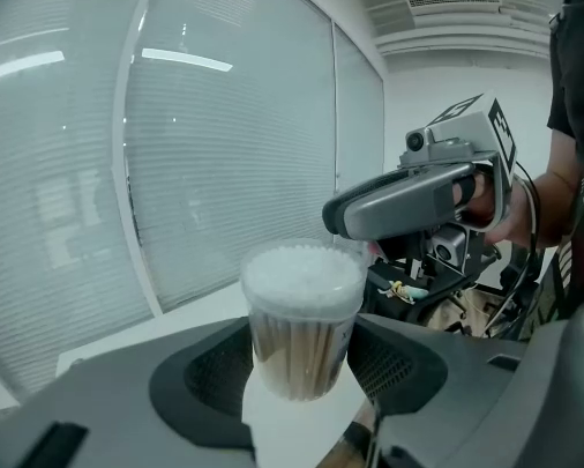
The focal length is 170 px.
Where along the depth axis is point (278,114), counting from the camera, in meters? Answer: The depth is 0.673 meters.
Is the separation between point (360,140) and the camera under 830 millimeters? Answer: No
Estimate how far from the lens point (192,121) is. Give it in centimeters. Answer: Maybe 45.7 centimeters.
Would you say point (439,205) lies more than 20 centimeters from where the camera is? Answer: No
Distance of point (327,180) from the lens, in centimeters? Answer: Approximately 100.8 centimeters.
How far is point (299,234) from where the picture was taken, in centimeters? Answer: Approximately 93.4 centimeters.
